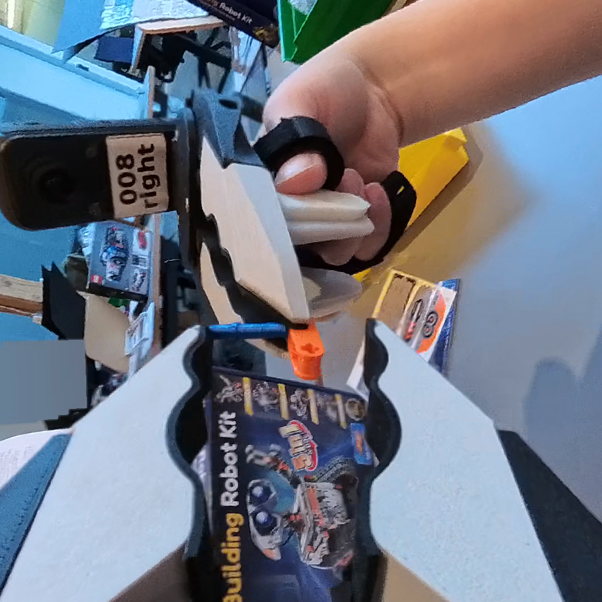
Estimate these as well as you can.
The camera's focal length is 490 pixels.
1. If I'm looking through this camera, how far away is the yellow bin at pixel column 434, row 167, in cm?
58.3 cm
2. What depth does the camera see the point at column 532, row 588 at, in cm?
6.1 cm
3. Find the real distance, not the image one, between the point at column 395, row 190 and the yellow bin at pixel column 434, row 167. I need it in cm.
35.9 cm
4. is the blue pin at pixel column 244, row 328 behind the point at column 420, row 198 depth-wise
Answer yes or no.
no
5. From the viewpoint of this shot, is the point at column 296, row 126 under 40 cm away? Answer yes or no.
yes
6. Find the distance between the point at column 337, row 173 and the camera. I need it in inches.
7.8 in
